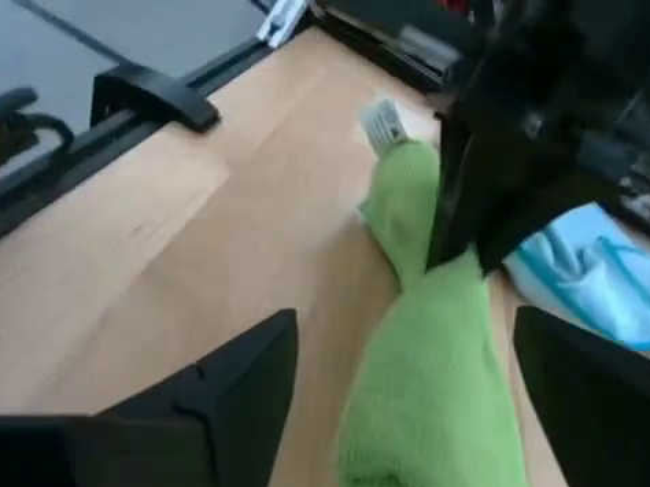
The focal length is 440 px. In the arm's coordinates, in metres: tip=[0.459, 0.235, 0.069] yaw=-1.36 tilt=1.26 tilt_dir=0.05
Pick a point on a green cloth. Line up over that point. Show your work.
Green cloth: pixel (429, 430)
Going straight down, the gripper lands at: (294, 450)
Gap right in the picture ~ 0.026 m
Gap up in the picture ~ -0.008 m (measured in the arm's xy plane; from this camera angle, the point appears above the landing spot)
Picture right, in the arm's axes = (cos(yaw), sin(yaw)) = (cos(-1.36), sin(-1.36)) = (0.209, -0.978)
Picture up, in the arm's axes = (-sin(yaw), cos(yaw)) = (0.978, 0.209)
Move = gap right * picture right + gap up * picture up = 0.026 * (0.209, -0.978) + (-0.008) * (0.978, 0.209) = (-0.002, -0.027) m
New position = tip + move = (0.459, 0.235) + (-0.002, -0.027) = (0.457, 0.208) m
Length of the move = sqrt((-0.002)**2 + (-0.027)**2) = 0.027 m
Lined up before the move (within 0.02 m)? 0.027 >= 0.02, so no
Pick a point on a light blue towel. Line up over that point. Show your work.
Light blue towel: pixel (584, 275)
Going straight down, the gripper lands at: (294, 450)
Gap right in the picture ~ 0.188 m
Gap up in the picture ~ 0.151 m
Picture right, in the arm's axes = (cos(yaw), sin(yaw)) = (cos(-1.36), sin(-1.36)) = (0.209, -0.978)
Picture up, in the arm's axes = (-sin(yaw), cos(yaw)) = (0.978, 0.209)
Move = gap right * picture right + gap up * picture up = 0.188 * (0.209, -0.978) + 0.151 * (0.978, 0.209) = (0.187, -0.152) m
New position = tip + move = (0.459, 0.235) + (0.187, -0.152) = (0.646, 0.083) m
Length of the move = sqrt(0.187**2 + (-0.152)**2) = 0.241 m
Lined up before the move (within 0.02 m)? 0.241 >= 0.02, so no
